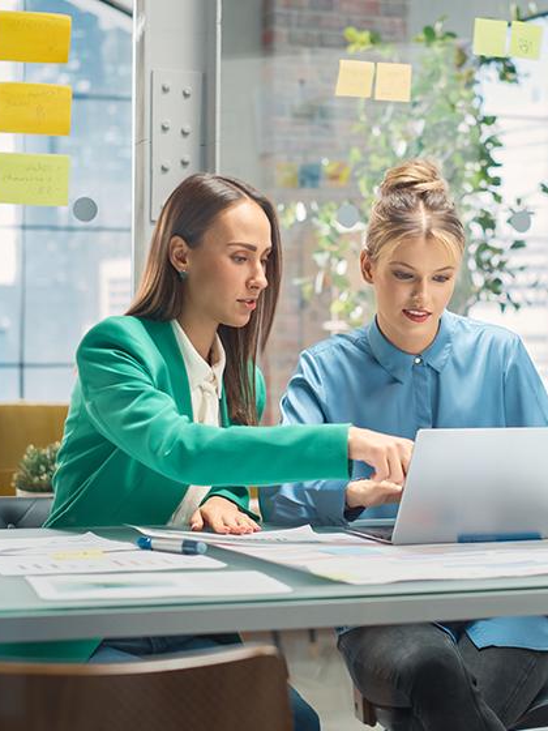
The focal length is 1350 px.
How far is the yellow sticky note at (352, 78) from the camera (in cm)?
428.5
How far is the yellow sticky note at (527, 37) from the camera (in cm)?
446.1
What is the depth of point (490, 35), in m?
4.406
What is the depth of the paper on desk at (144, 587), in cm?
149.0
